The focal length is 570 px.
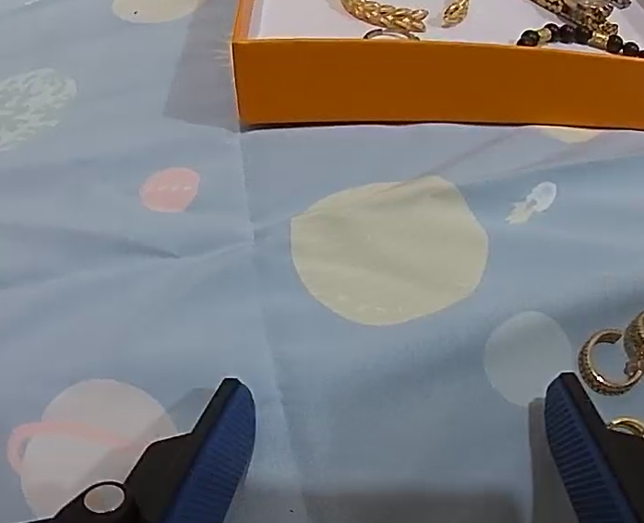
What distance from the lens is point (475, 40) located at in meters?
0.222

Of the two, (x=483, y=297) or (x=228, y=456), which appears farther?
(x=483, y=297)

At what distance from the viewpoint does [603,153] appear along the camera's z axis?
17.7cm

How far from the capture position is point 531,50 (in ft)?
0.524

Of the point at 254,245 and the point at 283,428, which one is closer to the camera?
the point at 283,428

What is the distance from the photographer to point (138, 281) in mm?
151

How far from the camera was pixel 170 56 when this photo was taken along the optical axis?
0.213 metres

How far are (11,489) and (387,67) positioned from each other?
0.158 m

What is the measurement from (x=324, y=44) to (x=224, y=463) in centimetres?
11.8

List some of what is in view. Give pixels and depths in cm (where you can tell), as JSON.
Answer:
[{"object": "hoops", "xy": [638, 351]}, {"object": "blue planet-print sheet", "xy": [73, 236], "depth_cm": 16.0}]

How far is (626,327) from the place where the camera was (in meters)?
0.138

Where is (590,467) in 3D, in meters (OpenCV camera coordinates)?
(0.045, 0.036, 0.086)

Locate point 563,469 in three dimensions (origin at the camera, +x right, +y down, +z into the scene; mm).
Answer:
(47, 43, 101)

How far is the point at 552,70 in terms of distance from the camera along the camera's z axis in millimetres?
166

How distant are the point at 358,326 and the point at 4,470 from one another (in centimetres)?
9.8

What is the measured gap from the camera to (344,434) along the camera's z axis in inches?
4.93

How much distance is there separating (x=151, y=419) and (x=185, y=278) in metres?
0.041

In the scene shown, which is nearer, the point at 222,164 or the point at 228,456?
the point at 228,456
